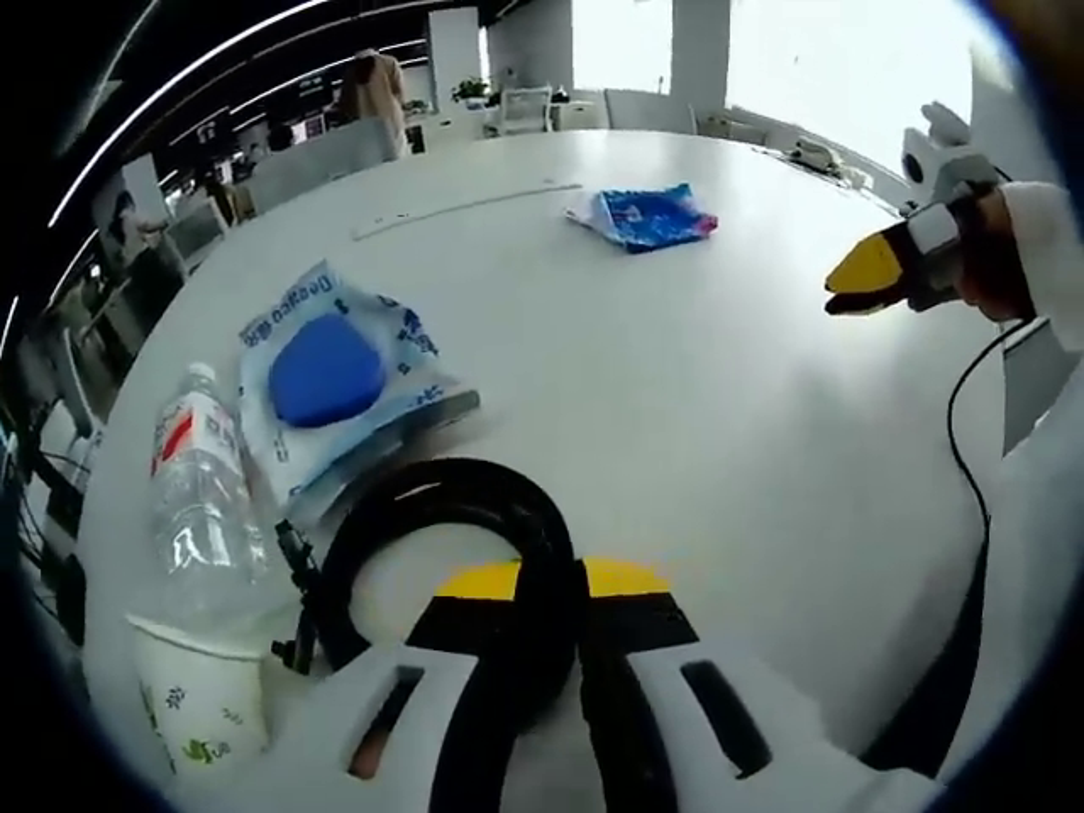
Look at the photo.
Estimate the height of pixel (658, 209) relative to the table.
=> Relative to the table, the height of pixel (658, 209) is 0.016 meters.
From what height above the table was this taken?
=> The camera is 0.134 meters above the table.
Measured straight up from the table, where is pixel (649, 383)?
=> Relative to the table, the height of pixel (649, 383) is 0.000 meters.
